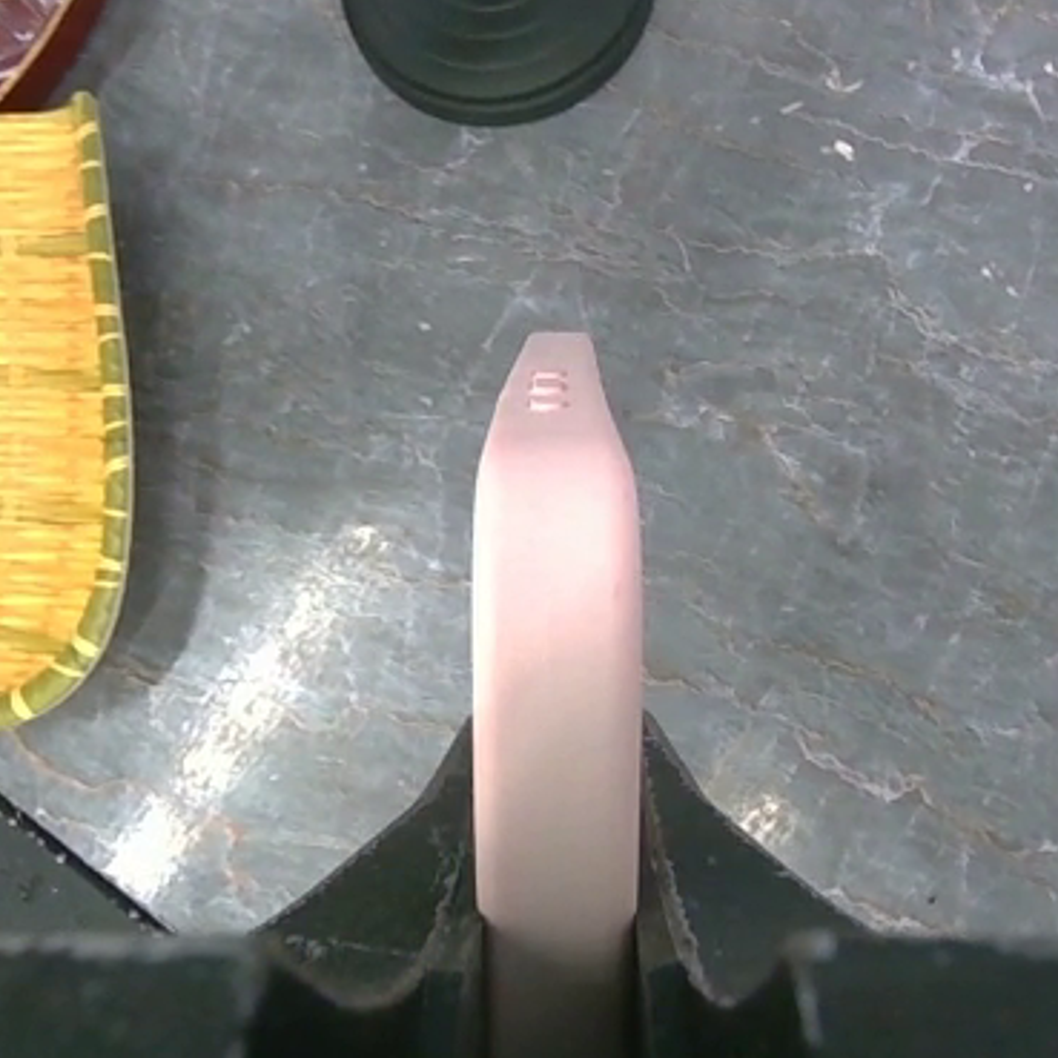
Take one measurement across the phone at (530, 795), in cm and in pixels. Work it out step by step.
Real span ≈ 1.3 cm
Endpoints: (471, 795), (637, 795)
Apparent span = 637 - 471 = 166 px
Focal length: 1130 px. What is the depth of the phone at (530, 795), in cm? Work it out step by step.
Depth = focal length · real span / apparent span = 1130 · 1.3 / 166 = 8.8 cm
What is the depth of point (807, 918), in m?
0.080
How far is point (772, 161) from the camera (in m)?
0.385
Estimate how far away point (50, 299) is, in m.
0.373
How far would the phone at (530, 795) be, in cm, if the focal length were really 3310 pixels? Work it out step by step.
Depth = focal length · real span / apparent span = 3310 · 1.3 / 166 = 25.9 cm
